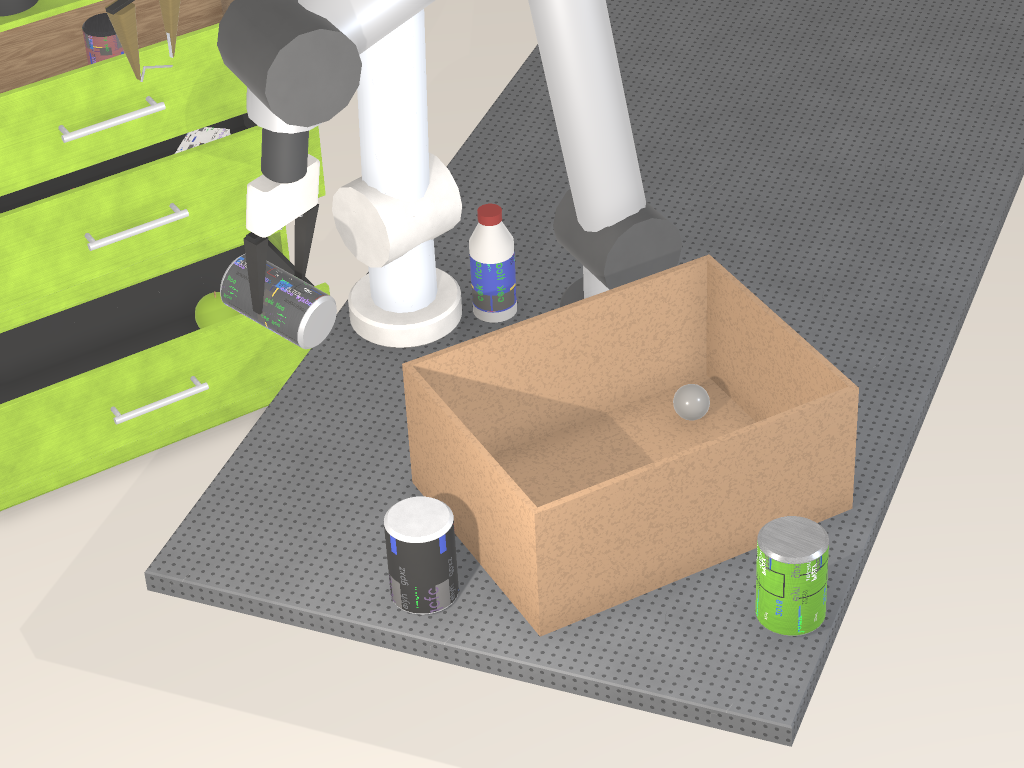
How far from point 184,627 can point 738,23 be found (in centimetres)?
121.9

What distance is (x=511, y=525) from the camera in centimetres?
255.9

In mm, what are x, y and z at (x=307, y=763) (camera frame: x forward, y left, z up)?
(3426, 286, -531)

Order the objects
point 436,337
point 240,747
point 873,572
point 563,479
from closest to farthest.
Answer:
point 563,479 < point 436,337 < point 240,747 < point 873,572

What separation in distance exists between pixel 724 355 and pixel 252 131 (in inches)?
37.89

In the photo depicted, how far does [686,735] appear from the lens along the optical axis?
3.438m

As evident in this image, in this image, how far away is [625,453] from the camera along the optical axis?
2825 mm

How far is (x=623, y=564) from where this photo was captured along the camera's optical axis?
8.517 ft

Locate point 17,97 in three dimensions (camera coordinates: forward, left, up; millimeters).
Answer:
(3328, 672, 390)

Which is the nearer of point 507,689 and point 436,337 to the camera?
point 436,337

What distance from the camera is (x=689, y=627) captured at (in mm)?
2593

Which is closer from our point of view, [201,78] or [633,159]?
[633,159]

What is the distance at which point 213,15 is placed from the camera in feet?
12.245

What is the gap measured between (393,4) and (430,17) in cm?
260.9

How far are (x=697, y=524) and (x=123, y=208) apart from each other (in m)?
1.208

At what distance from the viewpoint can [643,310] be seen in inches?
111.39

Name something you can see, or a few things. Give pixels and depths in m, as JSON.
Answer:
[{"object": "bottle", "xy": [492, 267], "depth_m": 2.995}]

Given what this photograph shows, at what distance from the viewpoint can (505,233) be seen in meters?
2.989
